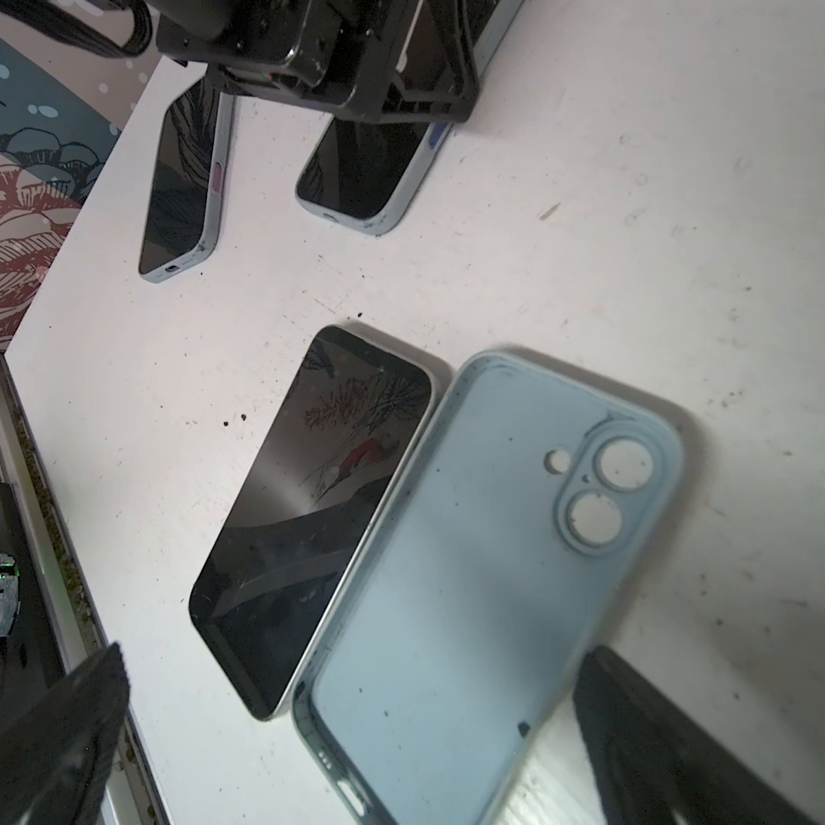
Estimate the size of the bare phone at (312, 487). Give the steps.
Physical span ≈ 14.6 cm
Endpoints: (220, 668), (384, 349)
Apparent span = √((384 − 220)² + (668 − 349)²) = 359 px
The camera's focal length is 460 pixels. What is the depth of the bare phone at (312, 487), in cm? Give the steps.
Distance = focal length × physical span ÷ apparent span = 460 × 14.6 ÷ 359 = 18.7 cm
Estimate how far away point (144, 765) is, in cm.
22.2
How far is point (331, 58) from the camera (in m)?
0.15
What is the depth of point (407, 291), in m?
0.20
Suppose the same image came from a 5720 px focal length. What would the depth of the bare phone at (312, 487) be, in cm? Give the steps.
Distance = focal length × physical span ÷ apparent span = 5720 × 14.6 ÷ 359 = 232.6 cm
